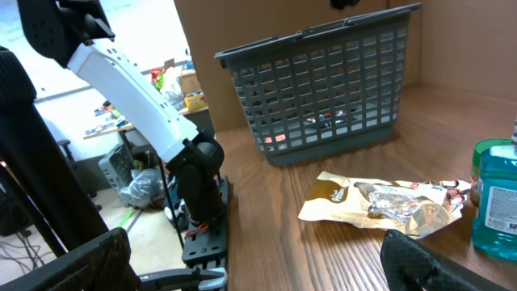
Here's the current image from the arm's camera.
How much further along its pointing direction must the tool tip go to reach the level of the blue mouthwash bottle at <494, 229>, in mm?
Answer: about 156mm
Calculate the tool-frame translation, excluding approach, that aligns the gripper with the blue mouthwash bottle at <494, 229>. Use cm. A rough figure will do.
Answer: right by 27cm, down by 14cm
